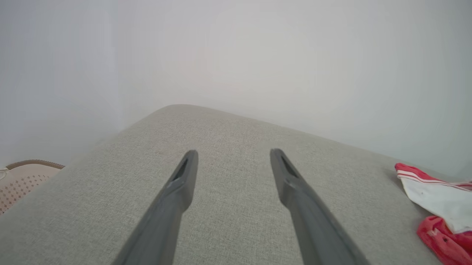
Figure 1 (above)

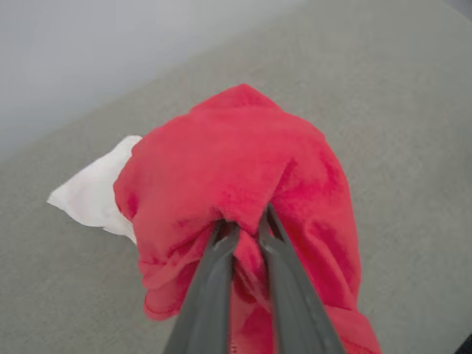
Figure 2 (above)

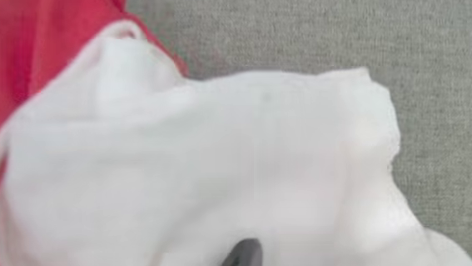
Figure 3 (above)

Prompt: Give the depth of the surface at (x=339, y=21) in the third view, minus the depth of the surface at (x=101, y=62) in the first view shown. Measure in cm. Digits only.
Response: -45.9

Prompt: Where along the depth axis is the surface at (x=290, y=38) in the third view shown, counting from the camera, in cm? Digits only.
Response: 18.6

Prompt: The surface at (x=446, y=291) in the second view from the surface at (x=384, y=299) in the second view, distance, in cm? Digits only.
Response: 7.8

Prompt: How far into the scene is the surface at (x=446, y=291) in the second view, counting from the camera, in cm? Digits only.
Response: 24.9

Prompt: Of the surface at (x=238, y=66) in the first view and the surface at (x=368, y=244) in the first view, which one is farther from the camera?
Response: surface at (x=238, y=66) in the first view

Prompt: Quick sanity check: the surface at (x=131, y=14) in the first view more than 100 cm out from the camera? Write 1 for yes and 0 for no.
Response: 0

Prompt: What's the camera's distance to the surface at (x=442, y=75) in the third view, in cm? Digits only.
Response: 16.6

